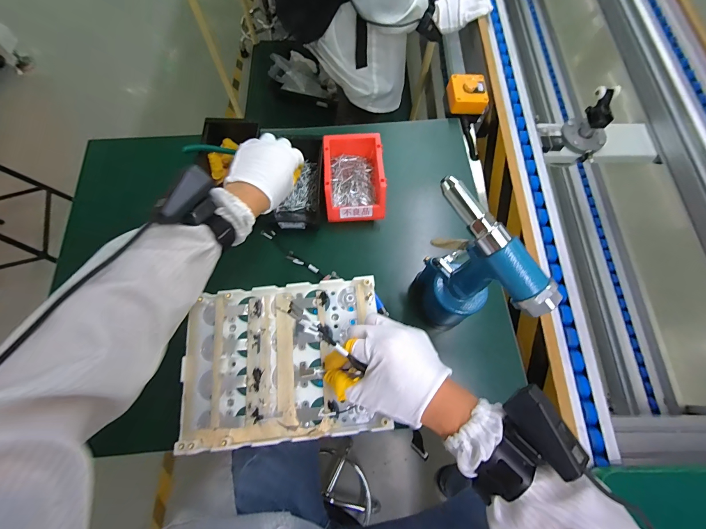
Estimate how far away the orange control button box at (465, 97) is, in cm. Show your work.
Edge pixels: (446, 95), (488, 95)
Actual size: about 9.4 cm
Size in pixels = 488 - 446 = 42 px
Focal length: about 310 px
Depth = focal length * actual size / size in pixels = 310 * 9.4 / 42 = 69.4 cm
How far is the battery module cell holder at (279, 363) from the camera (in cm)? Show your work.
Edge pixels: (173, 449), (393, 423)
Actual size: about 26.4 cm
Size in pixels = sqrt((393 - 173)^2 + (449 - 423)^2) = 222 px
Depth = focal length * actual size / size in pixels = 310 * 26.4 / 222 = 36.9 cm
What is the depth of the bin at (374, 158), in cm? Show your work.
Edge pixels: (354, 133), (354, 221)
Actual size: about 16.8 cm
Size in pixels = 221 - 133 = 88 px
Depth = focal length * actual size / size in pixels = 310 * 16.8 / 88 = 59.2 cm
